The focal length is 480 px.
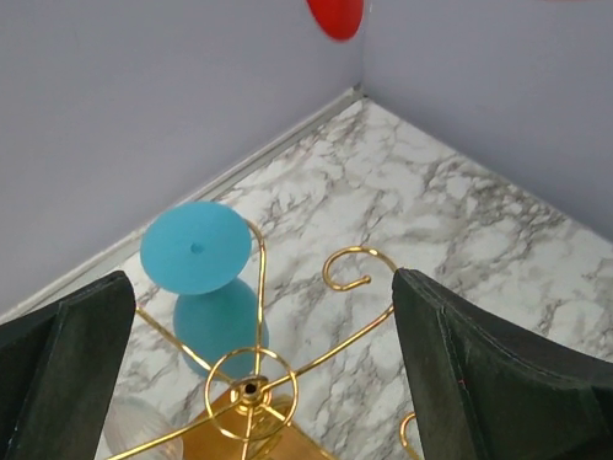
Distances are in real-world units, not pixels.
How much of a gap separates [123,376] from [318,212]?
0.381 m

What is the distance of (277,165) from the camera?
854mm

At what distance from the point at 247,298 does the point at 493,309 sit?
0.431 m

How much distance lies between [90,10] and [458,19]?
0.563m

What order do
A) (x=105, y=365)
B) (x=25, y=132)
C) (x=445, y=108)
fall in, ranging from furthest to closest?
(x=445, y=108) → (x=25, y=132) → (x=105, y=365)

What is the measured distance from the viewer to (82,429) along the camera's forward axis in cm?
11.0

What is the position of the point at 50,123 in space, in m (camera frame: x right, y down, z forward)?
(-0.303, -0.126, 0.552)

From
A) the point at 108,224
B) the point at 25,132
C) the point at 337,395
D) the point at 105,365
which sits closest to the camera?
the point at 105,365

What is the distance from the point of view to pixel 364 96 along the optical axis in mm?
1008

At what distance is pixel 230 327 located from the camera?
38.2cm

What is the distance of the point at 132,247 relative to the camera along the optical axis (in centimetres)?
74.0

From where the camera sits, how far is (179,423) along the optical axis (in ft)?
1.913

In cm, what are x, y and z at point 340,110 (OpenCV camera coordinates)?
(6.7, -23.7, 95.4)

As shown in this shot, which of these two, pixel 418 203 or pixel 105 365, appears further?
pixel 418 203

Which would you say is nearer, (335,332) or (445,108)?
(335,332)

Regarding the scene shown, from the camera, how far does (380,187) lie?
0.828 metres

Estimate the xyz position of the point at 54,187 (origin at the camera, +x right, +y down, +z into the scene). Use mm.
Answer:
(-327, -55, 607)

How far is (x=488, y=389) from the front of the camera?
0.279ft

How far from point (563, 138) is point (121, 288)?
0.803 m

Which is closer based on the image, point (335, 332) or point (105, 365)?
point (105, 365)

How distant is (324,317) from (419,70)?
1.661ft

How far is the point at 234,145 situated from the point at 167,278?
55.0 centimetres

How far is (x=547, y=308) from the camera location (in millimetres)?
699
